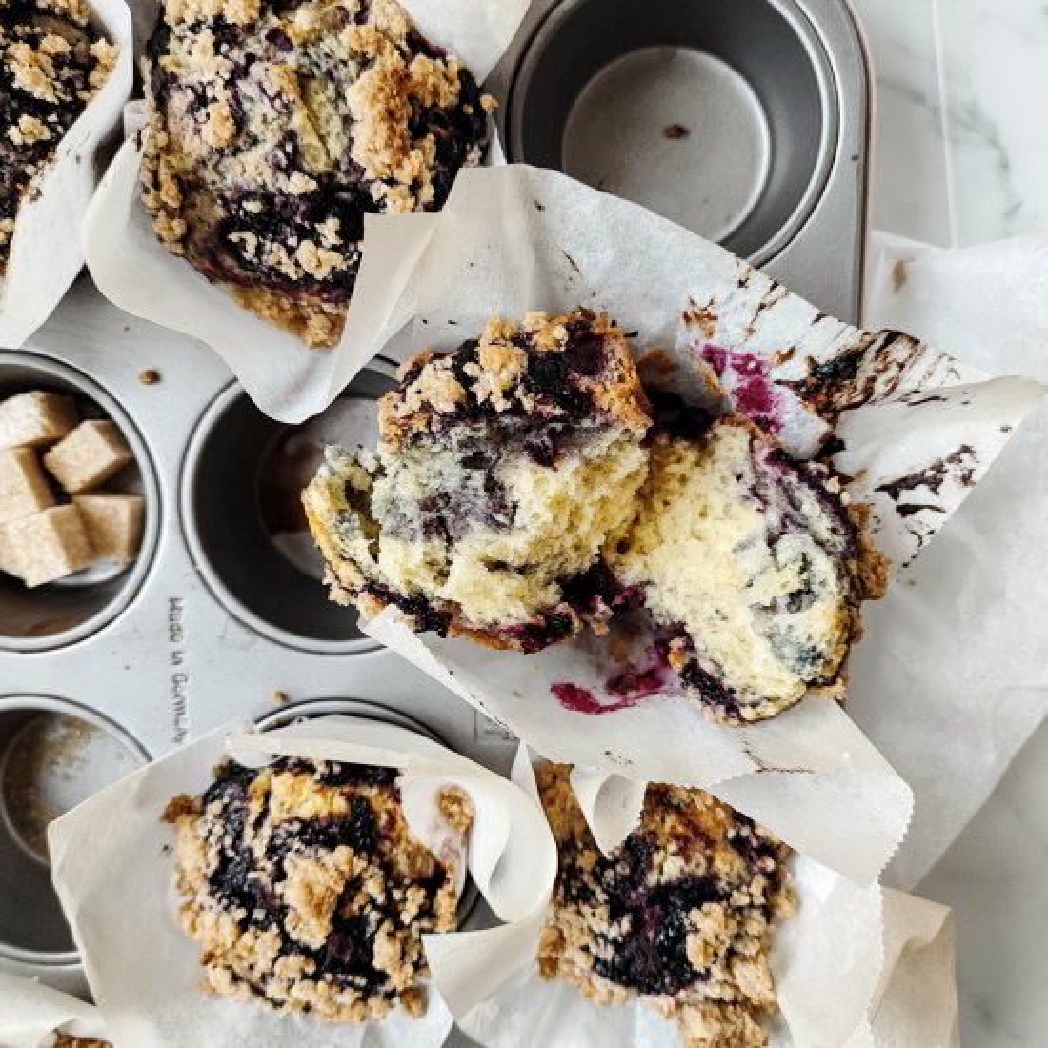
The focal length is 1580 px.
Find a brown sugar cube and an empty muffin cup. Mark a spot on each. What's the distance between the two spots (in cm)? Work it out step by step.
Brown sugar cube: at (88, 456), depth ≈ 37.1 cm
Empty muffin cup: at (269, 511), depth ≈ 39.5 cm
Difference in the image plane ≈ 4.1 cm
Depth difference = 39.5 - 37.1 = 2.4 cm
Distance = √(difference in the image plane² + depth difference²) = √(4.1² + 2.4²) = 4.8 cm
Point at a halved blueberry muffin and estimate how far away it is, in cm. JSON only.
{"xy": [492, 483], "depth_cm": 30.4}
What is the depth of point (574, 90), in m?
0.380
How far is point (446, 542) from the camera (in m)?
0.306
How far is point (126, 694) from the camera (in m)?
0.368
